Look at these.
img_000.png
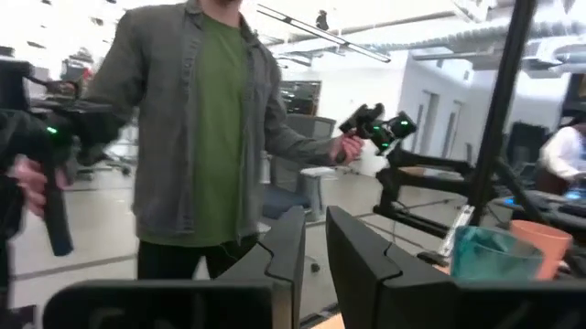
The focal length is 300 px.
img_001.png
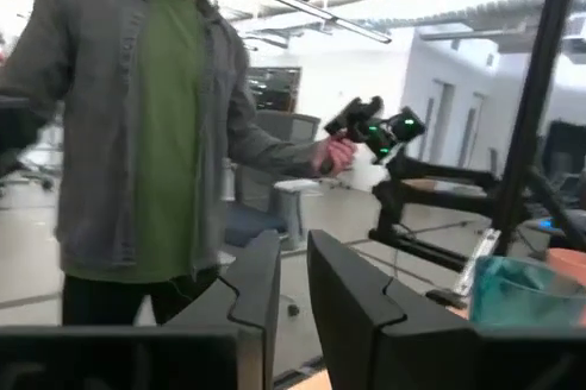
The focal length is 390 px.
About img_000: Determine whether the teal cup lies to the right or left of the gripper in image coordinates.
Right.
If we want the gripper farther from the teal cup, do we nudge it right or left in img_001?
Left.
